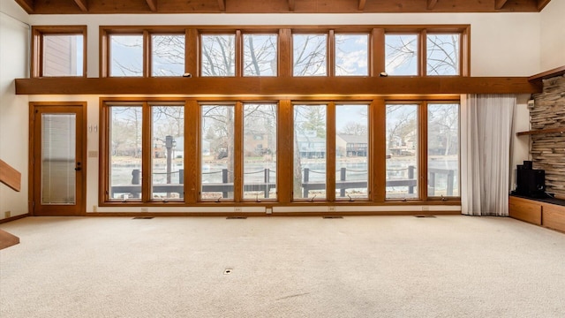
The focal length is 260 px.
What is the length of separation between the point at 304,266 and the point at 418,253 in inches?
59.4

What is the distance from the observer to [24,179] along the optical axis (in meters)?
5.26

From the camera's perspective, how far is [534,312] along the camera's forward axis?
209cm

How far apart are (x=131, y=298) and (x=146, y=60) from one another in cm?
460

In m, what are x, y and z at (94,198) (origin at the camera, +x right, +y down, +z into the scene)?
(-3.77, 0.79, 5.32)

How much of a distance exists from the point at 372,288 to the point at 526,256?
7.37 ft

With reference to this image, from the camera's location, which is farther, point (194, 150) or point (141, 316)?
point (194, 150)

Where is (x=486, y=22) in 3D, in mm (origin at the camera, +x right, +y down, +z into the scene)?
(4052, -2704, 5254)

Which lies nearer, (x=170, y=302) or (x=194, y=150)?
(x=170, y=302)

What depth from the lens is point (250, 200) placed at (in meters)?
5.40

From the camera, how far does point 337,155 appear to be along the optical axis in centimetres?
547

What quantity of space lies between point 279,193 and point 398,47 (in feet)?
12.6

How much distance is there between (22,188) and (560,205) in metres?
9.63

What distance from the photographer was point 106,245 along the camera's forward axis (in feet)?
11.9

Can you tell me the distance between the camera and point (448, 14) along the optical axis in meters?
5.27

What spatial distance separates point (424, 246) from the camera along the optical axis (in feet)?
11.7

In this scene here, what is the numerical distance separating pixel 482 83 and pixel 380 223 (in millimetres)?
3350

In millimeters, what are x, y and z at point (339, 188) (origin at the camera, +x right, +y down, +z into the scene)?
(1177, 611, 5477)

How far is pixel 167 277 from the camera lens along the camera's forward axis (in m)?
2.65

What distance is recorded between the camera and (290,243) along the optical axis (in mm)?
3695

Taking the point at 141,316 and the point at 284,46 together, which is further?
the point at 284,46
